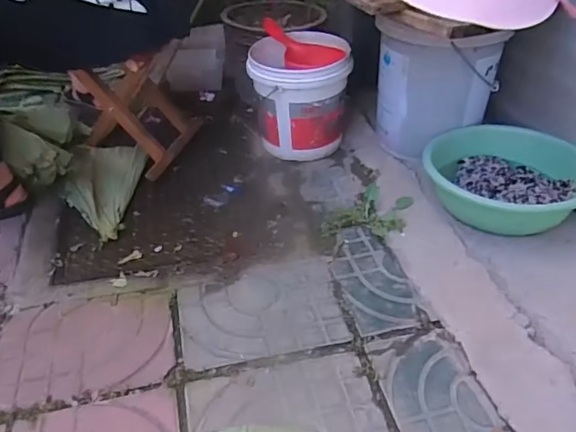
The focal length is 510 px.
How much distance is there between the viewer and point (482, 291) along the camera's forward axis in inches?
36.38

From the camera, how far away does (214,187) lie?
4.076ft

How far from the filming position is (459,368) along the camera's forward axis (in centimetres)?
83.5

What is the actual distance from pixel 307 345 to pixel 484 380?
0.289 metres

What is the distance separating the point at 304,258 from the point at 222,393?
0.341 m

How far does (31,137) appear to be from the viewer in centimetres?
108.8

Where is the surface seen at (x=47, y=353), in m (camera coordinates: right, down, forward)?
(-0.404, 0.231, 0.856)

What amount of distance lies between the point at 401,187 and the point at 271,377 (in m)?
0.538

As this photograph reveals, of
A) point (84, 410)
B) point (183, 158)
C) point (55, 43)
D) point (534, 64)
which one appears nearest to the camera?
point (84, 410)

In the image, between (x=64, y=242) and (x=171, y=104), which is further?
(x=171, y=104)

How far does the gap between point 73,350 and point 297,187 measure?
0.619m

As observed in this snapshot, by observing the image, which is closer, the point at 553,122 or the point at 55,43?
the point at 55,43

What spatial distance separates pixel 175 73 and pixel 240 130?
26.9 centimetres

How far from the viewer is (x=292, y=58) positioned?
1.277 meters

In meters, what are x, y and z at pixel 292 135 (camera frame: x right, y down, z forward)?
(0.010, -0.198, 1.246)

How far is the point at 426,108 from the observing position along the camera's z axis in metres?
1.173

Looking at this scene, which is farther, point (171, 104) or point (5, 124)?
point (171, 104)

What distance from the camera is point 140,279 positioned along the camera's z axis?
994 millimetres

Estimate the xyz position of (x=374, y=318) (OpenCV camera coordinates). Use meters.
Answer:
(0.156, 0.185, 0.918)

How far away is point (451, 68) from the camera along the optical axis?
3.678 ft

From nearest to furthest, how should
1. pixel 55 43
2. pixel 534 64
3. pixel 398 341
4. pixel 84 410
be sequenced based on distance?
pixel 84 410
pixel 398 341
pixel 55 43
pixel 534 64

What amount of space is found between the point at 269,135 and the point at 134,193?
13.98 inches

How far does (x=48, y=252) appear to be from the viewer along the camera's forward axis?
105.5 cm
